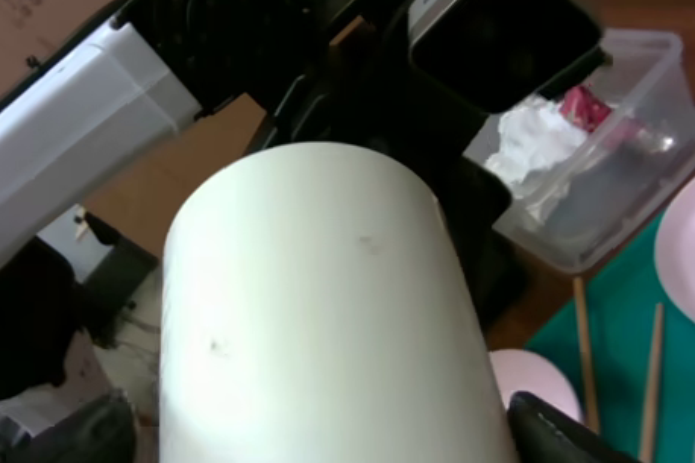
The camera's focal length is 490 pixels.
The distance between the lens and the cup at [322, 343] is 80 millimeters.
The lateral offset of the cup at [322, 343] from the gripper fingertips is 1 millimeter right.
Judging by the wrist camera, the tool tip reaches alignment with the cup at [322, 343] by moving up.
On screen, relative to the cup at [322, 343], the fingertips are lower.
